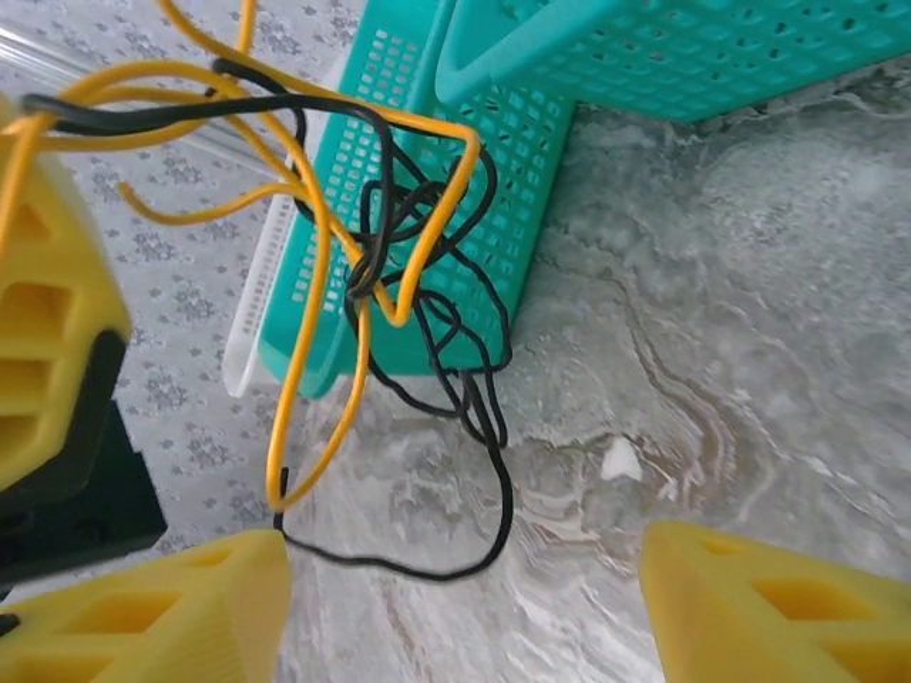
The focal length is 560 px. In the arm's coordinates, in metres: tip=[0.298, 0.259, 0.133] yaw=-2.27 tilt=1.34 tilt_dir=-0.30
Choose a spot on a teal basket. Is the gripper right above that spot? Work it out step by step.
Teal basket: at (672, 60)
Going straight down, the gripper lands at: (857, 621)
Gap right in the picture ≈ 0.046 m (as if seen from straight overhead; perspective puts the point's pixel left of the landing spot)
Gap up in the picture ≈ 0.151 m
Picture right, in the arm's axes = (cos(yaw), sin(yaw)) = (cos(-2.27), sin(-2.27)) = (-0.644, -0.765)
Picture up, in the arm's axes = (-sin(yaw), cos(yaw)) = (0.765, -0.644)
Move = gap right · picture right + gap up · picture up = 0.046 · (-0.644, -0.765) + 0.151 · (0.765, -0.644) = (0.086, -0.132) m
Target = tip + move = (0.298, 0.259) + (0.086, -0.132) = (0.384, 0.127) m
Length of the move = √(0.086² + (-0.132)²) = 0.158 m
Lined up (within 0.02 m)? 0.158 ≥ 0.02, so no
